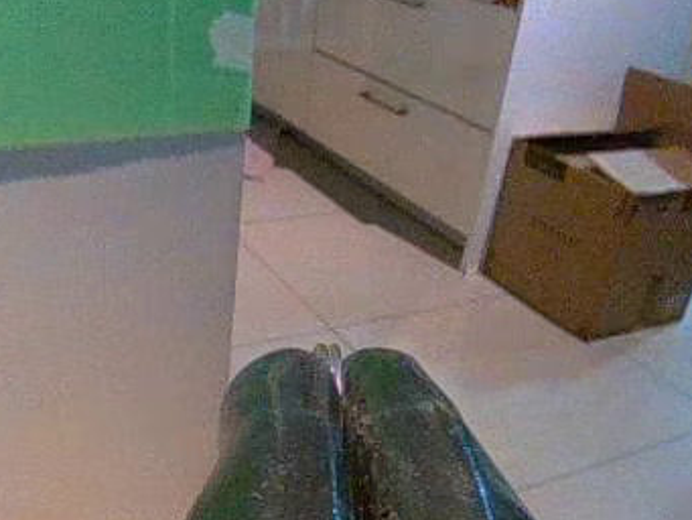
For this image, determine the depth of the spot at (392, 456). -> 2.8 inches
does the spot at (362, 393) sit further than 6 inches away from the lens -> No
What's the z-distance of the spot at (228, 124) from the camera? -> 28.6 inches
Please report how much more distance separates the camera from the spot at (153, 61) than from the spot at (419, 441). -> 23.4 inches
Report the point-to-point distance between the spot at (228, 124) and the spot at (362, 393). -> 26.2 inches
Please tell me the depth of the spot at (185, 90) as seen from the camera. -> 27.2 inches
